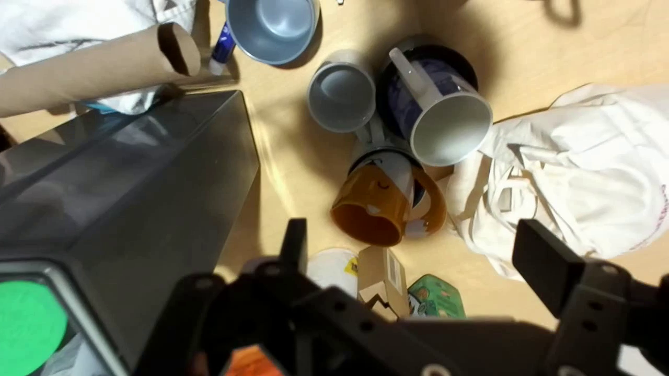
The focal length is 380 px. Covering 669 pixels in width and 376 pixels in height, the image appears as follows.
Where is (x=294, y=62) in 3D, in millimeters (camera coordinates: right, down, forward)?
(-54, -158, 479)

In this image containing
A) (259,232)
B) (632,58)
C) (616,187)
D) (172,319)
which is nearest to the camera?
(172,319)

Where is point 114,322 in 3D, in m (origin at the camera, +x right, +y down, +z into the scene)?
(-0.133, 0.080, 0.229)

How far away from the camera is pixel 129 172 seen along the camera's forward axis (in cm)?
29.7

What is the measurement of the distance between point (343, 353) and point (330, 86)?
0.406 m

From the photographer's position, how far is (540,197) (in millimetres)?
456

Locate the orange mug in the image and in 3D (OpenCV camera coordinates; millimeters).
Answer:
(372, 208), at (35, 20, 383)

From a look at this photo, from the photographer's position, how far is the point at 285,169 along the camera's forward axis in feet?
1.835

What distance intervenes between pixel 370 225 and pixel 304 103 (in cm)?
18.3

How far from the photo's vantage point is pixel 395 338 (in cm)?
7.9

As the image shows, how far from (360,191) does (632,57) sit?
362 millimetres

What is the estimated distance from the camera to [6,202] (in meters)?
0.260

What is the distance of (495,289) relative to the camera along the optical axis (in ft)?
2.141

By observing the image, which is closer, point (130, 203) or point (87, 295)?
point (87, 295)

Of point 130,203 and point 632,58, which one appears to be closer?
point 130,203

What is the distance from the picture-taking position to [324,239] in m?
0.619

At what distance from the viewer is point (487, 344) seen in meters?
0.088

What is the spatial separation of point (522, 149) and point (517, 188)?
0.069m
